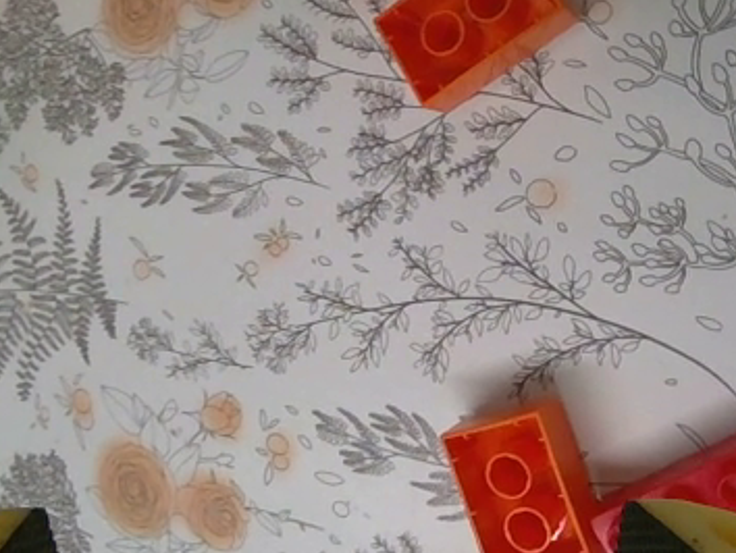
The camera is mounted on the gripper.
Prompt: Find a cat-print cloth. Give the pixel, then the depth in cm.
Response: No cat-print cloth in this image

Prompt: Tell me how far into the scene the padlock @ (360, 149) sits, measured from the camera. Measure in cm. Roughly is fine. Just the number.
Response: Not visible

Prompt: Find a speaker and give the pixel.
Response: No speaker in this image

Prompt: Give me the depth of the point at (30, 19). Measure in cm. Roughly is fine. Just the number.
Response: 33

